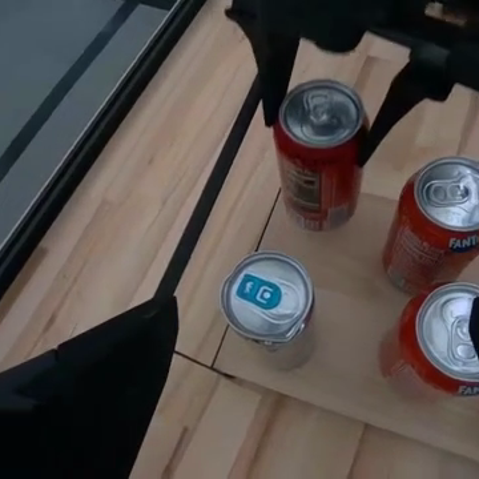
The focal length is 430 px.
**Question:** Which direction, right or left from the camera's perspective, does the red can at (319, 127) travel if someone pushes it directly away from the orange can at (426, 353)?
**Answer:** Left

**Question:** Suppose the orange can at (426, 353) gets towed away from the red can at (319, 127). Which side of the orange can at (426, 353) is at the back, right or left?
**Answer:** Left

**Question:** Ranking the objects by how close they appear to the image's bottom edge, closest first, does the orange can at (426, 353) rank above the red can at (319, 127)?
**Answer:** Yes

